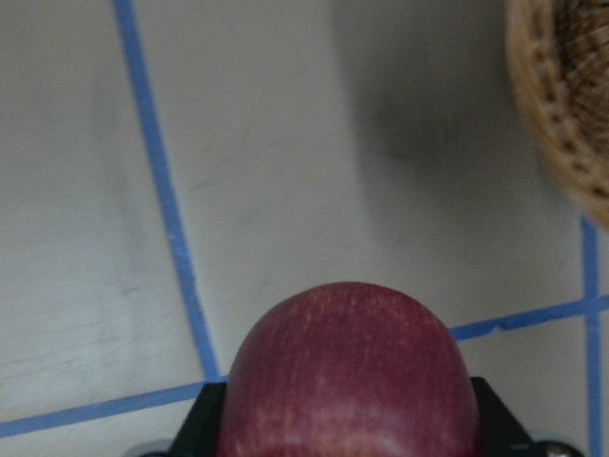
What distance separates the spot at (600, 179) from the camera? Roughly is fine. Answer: 20 centimeters
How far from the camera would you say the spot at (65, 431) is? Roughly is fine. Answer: 29 centimeters
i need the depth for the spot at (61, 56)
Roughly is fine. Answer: 24 centimeters
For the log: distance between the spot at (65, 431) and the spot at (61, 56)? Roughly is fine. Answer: 22 centimeters
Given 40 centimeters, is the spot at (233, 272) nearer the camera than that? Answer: Yes
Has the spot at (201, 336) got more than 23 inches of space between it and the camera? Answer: No
